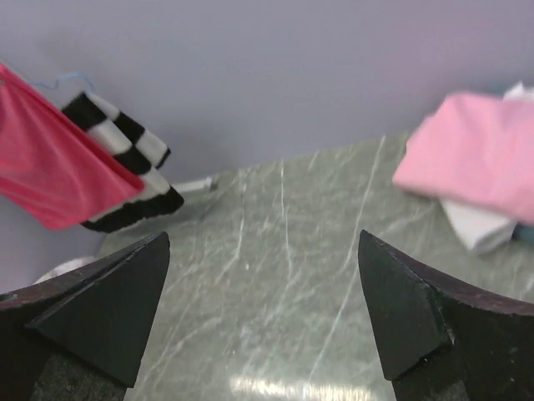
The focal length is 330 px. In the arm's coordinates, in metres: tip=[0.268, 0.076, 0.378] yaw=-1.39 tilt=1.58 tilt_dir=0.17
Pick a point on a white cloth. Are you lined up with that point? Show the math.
White cloth: pixel (482, 230)
Spot straight below the gripper: (406, 392)
Offset right in the image ≈ 0.151 m
Offset up in the image ≈ 0.173 m
Image right, in the arm's axes = (cos(yaw), sin(yaw)) = (cos(-1.39), sin(-1.39)) = (0.180, -0.984)
Image up, in the arm's axes = (-sin(yaw), cos(yaw)) = (0.984, 0.180)
Move = offset right * image right + offset up * image up = 0.151 * (0.180, -0.984) + 0.173 * (0.984, 0.180) = (0.197, -0.117) m
Goal = tip + move = (0.268, 0.076) + (0.197, -0.117) = (0.465, -0.041) m
Length of the move = sqrt(0.197^2 + (-0.117)^2) = 0.229 m
Lined up (within 0.02 m)? 0.229 >= 0.02, so no
